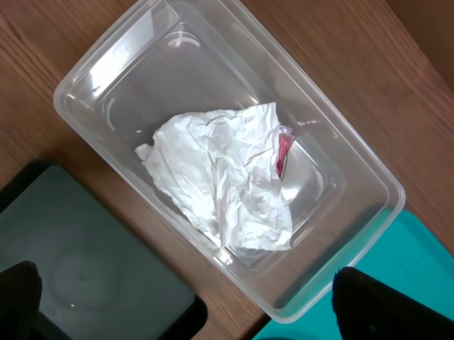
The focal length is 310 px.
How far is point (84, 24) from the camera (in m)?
0.36
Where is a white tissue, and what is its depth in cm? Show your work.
Location: (211, 159)
Edges: (204, 113), (221, 246)
Span in pixels = √((221 - 204)² + (246 - 113)²) = 134 px
Actual span ≈ 15.1 cm
Depth = focal length · actual span / span in pixels = 310 · 15.1 / 134 = 34.9 cm
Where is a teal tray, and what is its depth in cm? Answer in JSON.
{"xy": [409, 261], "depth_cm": 42.9}
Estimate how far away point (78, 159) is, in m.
0.37
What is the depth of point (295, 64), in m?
0.31
